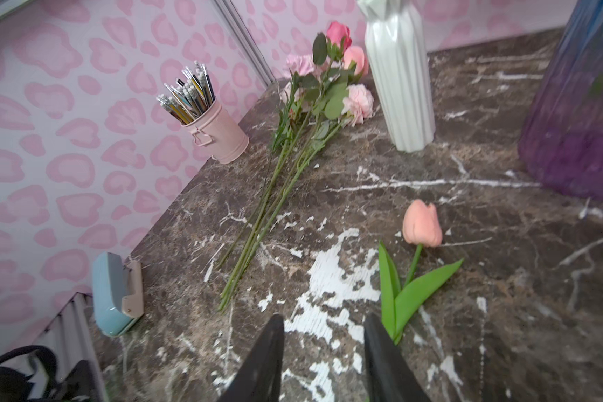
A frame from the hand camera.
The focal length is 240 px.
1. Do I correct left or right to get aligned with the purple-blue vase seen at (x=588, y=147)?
Right.
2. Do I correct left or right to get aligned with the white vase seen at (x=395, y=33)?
Right.
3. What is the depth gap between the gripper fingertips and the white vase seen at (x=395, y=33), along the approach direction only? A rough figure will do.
Approximately 8 in.
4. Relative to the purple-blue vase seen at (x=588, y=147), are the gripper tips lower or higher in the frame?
Lower.
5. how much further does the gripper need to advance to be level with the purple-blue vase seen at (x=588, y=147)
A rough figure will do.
Approximately 4 in.
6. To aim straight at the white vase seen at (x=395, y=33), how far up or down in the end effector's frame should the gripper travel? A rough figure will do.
5 in up.
